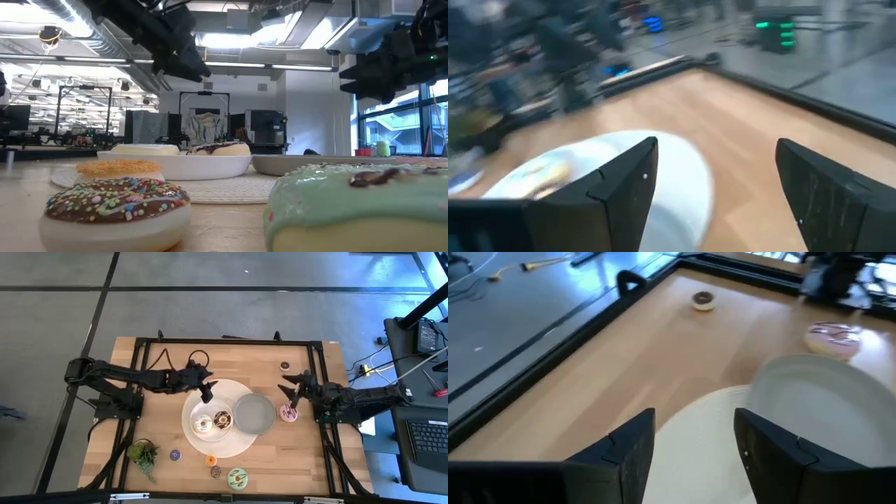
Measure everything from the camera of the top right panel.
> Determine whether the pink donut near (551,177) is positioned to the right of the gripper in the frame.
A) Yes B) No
B) No
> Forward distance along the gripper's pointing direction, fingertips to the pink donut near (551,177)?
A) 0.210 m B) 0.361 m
A) 0.210 m
